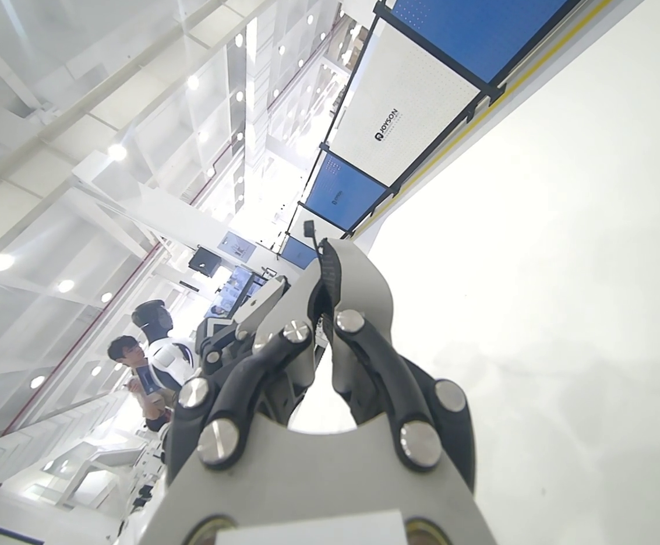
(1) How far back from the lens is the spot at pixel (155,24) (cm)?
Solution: 485.7cm.
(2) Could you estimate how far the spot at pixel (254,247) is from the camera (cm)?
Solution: 537.7cm.
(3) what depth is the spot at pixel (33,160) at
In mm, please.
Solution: 3873mm.
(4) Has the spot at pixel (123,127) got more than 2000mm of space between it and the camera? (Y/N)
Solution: Y.
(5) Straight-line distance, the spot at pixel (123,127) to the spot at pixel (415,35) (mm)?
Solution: 4905mm.
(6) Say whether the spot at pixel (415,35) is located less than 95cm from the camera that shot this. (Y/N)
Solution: N.
